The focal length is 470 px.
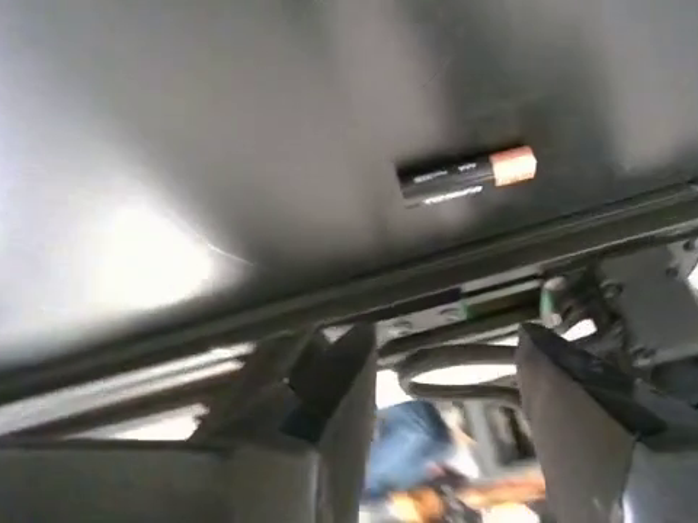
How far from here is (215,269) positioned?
19.3cm

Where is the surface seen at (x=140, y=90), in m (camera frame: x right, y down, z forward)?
(-0.052, -0.043, 0.124)

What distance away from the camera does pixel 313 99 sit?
132mm

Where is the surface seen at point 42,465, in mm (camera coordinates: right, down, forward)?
(-23, 15, 38)

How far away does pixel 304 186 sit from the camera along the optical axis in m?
0.160

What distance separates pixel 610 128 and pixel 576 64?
1.30 inches

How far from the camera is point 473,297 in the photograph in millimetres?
194

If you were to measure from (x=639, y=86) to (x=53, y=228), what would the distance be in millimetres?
192

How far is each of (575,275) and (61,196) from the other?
17.8cm

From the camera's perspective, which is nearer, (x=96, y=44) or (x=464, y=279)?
(x=96, y=44)

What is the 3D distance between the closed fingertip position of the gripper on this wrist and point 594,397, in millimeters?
42

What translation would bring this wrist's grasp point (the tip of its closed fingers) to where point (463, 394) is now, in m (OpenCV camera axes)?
(0.027, 0.037, 0.090)

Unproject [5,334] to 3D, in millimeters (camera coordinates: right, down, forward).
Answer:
(-145, 31, 215)

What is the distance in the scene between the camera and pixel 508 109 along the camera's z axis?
141mm

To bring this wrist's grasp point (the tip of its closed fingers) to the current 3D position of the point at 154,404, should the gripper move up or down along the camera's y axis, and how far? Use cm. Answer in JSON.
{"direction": "down", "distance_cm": 4.8}

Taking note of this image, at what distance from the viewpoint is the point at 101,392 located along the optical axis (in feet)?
0.747

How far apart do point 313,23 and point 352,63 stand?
1.4cm

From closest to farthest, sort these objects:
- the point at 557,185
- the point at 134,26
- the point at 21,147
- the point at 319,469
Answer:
the point at 319,469 < the point at 134,26 < the point at 21,147 < the point at 557,185

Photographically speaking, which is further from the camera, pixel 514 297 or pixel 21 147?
pixel 514 297

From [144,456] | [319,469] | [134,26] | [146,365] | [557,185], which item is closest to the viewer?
[144,456]

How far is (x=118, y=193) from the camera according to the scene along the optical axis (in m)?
0.154

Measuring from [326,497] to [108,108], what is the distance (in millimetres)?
110

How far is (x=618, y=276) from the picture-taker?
0.517ft

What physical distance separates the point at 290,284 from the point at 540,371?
0.133 m

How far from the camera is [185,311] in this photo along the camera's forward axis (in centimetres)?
21.7

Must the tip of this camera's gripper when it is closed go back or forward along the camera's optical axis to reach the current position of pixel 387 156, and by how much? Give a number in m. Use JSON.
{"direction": "forward", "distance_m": 0.044}

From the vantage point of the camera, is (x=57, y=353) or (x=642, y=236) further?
(x=57, y=353)
